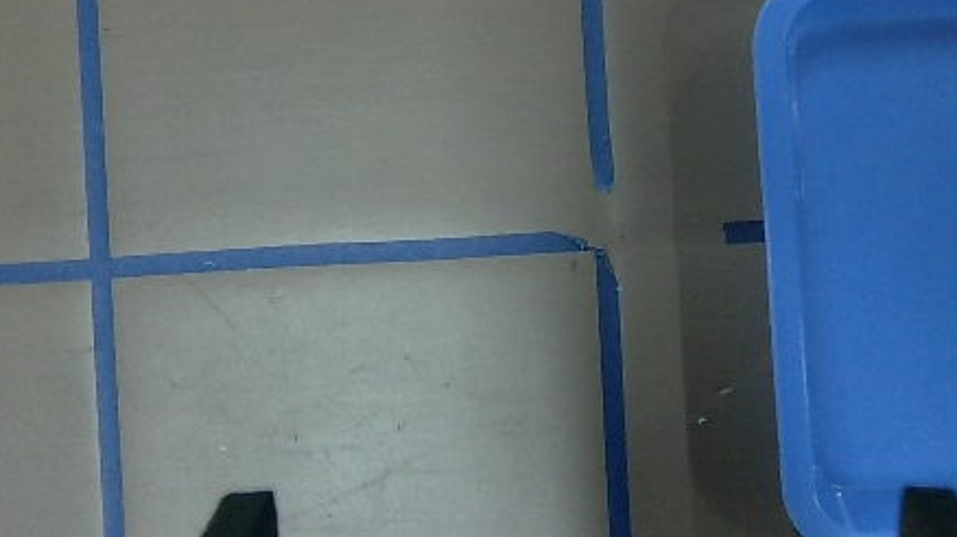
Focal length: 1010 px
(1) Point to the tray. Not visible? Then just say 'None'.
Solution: x=903, y=265
